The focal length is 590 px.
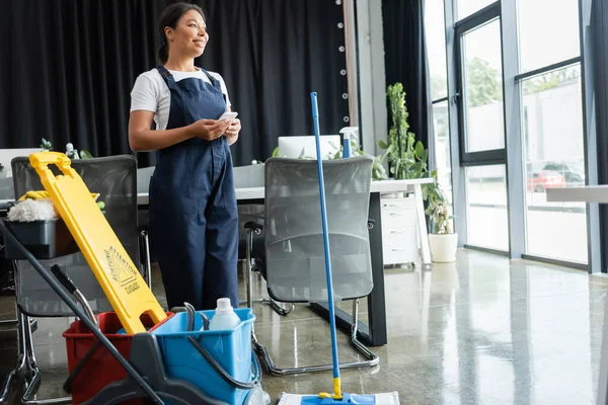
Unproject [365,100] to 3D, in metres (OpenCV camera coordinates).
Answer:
(0.71, -1.18, 6.80)

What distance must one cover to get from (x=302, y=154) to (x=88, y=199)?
2.03 m

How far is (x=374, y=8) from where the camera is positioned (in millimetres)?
6770

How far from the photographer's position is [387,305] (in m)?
3.43

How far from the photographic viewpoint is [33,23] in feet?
18.9

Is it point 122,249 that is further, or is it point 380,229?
point 380,229

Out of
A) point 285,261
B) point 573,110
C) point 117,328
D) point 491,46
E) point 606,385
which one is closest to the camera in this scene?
point 606,385

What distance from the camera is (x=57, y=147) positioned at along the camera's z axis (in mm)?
5836

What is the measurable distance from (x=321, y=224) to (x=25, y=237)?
113 centimetres

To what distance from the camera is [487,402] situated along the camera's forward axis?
188 centimetres

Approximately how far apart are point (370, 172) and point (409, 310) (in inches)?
50.8

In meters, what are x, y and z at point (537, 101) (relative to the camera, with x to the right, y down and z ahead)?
(1.88, -0.81, 4.74)

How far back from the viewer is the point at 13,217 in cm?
134

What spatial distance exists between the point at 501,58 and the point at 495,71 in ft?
0.83

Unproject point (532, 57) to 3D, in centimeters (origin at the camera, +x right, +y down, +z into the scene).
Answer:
(187, -119, 480)

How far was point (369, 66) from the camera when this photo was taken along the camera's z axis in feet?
22.3

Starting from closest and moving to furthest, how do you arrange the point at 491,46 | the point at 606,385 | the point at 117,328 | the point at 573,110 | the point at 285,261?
the point at 606,385
the point at 117,328
the point at 285,261
the point at 573,110
the point at 491,46

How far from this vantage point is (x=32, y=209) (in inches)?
53.6

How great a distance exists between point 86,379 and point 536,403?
135 centimetres

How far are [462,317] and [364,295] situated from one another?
3.21 feet

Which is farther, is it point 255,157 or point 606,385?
point 255,157

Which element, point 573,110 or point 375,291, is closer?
point 375,291

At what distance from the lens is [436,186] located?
5.20 meters
